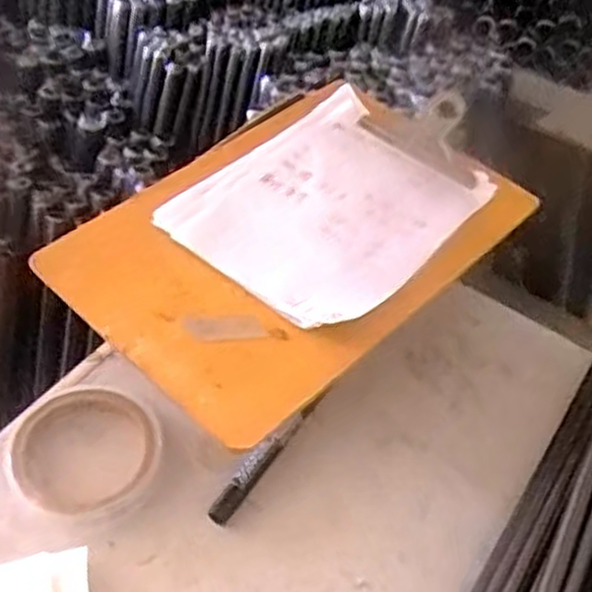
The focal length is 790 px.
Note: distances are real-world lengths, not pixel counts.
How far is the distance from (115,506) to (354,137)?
12.02 inches

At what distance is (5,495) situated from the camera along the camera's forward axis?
0.498 meters

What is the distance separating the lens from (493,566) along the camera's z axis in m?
0.446

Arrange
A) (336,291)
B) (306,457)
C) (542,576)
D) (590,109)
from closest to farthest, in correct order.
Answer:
(542,576), (336,291), (306,457), (590,109)

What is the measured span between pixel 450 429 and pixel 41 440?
28.0 centimetres

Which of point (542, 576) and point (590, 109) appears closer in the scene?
point (542, 576)

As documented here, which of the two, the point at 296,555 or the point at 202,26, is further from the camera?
the point at 202,26

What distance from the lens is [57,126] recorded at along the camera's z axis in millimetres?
848

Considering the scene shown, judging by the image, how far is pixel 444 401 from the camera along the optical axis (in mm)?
570

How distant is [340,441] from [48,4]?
2.196ft

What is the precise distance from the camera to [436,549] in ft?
1.637

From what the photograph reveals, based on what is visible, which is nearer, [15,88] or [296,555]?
[296,555]

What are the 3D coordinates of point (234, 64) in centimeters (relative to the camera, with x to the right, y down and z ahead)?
(-6.2, -23.4, 80.1)

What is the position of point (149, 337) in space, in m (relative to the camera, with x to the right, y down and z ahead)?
(-0.084, 0.024, 0.453)

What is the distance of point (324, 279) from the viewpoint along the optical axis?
1.568 feet

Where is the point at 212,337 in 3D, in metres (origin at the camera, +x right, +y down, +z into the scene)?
(-0.048, 0.024, 0.455)

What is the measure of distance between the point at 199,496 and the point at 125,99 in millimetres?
506

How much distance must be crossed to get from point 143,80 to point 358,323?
505 mm

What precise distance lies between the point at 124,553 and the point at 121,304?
15.4cm

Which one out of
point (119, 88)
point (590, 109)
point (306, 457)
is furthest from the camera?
point (119, 88)

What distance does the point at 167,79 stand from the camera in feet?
2.720

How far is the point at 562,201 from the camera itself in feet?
3.396

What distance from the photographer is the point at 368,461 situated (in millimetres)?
535
